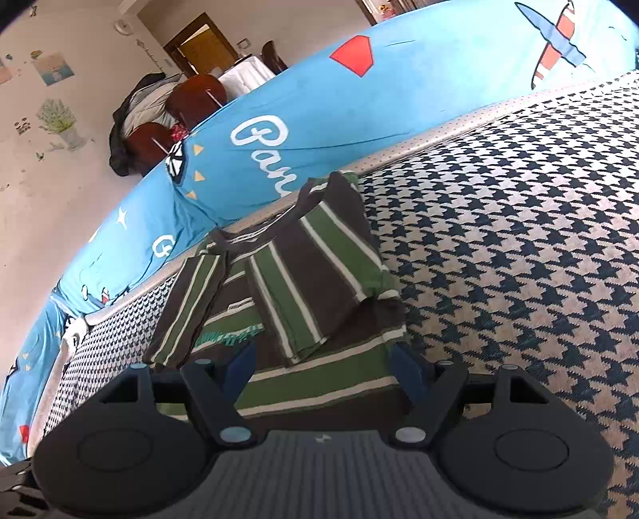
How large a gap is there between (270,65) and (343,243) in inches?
81.26

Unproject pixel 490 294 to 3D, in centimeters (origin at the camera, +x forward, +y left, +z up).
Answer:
(18.3, -11.7, -1.2)

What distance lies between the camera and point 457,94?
0.312 metres

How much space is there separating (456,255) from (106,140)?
219.2 centimetres

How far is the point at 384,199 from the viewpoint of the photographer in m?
0.307

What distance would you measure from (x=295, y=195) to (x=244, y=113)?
0.497ft

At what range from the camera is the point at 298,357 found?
0.233 metres

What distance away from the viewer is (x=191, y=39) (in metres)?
2.885

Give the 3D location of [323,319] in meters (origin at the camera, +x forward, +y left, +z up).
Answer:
(0.242, -0.001, -0.035)

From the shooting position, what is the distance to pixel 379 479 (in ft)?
0.146

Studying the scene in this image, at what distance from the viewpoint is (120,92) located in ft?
5.271

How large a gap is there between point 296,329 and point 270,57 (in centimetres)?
216.7

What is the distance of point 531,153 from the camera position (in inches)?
9.01

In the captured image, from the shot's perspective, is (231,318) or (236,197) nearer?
(231,318)

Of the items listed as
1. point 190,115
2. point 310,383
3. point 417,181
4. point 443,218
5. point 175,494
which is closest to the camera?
point 175,494

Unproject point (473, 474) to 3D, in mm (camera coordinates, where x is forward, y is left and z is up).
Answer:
(42, -28, -37)

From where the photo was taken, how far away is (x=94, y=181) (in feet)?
4.405

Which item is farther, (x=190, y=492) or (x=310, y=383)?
(x=310, y=383)

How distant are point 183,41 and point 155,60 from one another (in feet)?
4.795

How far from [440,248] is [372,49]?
29.3 cm

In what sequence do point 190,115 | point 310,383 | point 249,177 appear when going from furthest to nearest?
point 190,115 > point 249,177 > point 310,383

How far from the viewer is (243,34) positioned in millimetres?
2906

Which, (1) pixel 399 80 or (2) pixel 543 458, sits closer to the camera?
(2) pixel 543 458
